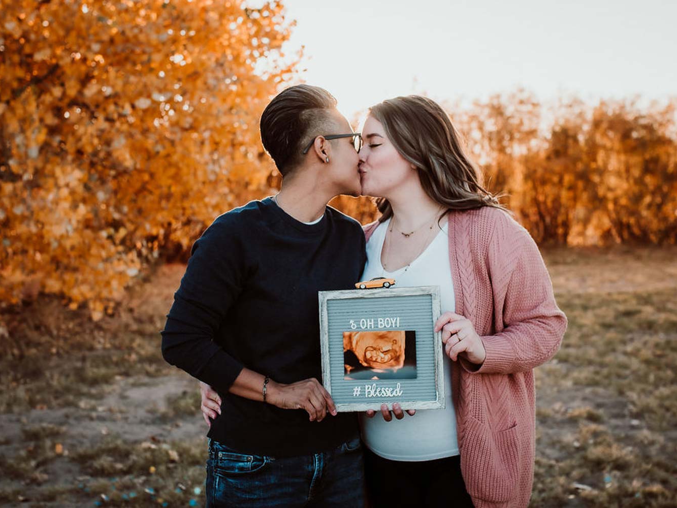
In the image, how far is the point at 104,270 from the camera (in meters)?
6.77

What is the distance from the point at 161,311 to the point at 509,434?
833 cm

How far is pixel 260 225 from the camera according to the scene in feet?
7.40

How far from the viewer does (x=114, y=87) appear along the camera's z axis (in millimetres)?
6131

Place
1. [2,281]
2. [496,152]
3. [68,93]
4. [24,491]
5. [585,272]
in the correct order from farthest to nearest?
[496,152] → [585,272] → [2,281] → [68,93] → [24,491]

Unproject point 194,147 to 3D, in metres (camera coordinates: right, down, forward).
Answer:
(-1.48, -1.10, 6.61)

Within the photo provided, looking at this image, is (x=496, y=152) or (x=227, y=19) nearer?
(x=227, y=19)

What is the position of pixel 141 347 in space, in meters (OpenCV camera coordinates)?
(-2.55, 1.21, 8.31)

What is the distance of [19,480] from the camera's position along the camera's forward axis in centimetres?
478

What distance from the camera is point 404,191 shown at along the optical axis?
272cm

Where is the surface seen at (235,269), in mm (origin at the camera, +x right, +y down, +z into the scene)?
(-348, 52, 2174)

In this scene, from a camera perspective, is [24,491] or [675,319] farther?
[675,319]

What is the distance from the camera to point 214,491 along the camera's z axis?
229 centimetres

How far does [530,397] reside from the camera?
2.57m

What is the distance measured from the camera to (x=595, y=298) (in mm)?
10683

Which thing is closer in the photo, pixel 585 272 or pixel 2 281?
pixel 2 281

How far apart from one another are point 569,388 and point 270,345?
527cm

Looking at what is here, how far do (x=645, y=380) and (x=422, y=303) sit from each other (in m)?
5.54

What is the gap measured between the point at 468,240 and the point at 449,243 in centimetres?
8

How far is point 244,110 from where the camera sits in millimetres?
6650

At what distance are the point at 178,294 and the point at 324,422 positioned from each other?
712mm

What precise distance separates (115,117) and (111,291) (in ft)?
6.27

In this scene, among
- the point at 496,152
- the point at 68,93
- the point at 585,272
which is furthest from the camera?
the point at 496,152
